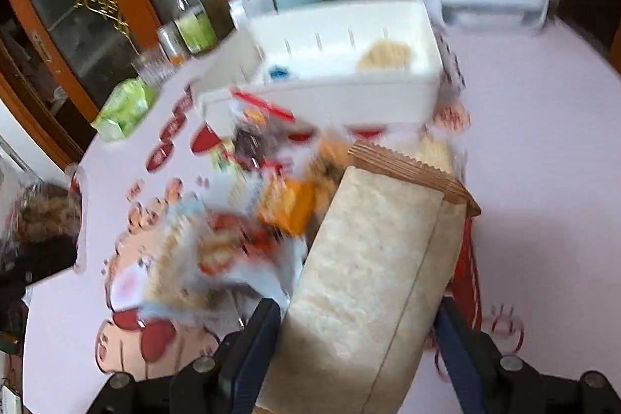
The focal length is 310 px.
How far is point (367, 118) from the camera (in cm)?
34.2
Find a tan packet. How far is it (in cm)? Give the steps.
Pixel: (371, 294)
Endpoints: (295, 289), (426, 338)
Span in the image = √((426 - 295)² + (338 - 289)²) = 140 px
Real span ≈ 5.2 cm
Distance from the camera = focal length × real span / span in the image = 310 × 5.2 / 140 = 11.5 cm
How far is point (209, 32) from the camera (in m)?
0.533
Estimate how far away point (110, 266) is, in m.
0.313
